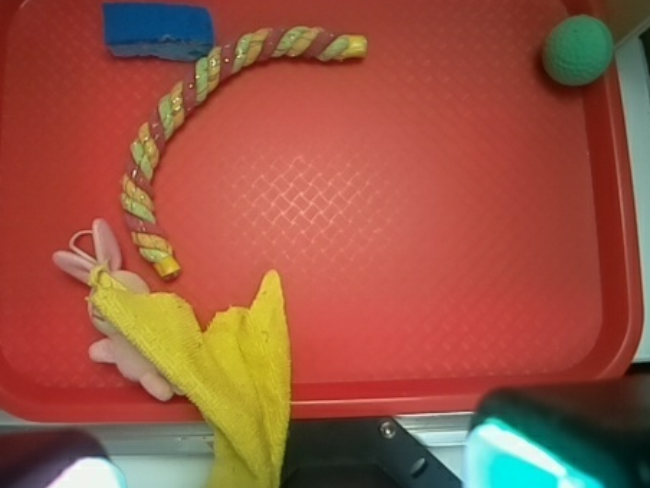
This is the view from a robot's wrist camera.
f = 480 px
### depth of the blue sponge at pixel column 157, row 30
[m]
It's roughly 0.281 m from the lens.

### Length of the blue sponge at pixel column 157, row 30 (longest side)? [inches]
I make the blue sponge at pixel column 157, row 30 about 2.6 in.

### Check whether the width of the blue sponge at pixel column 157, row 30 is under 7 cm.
yep

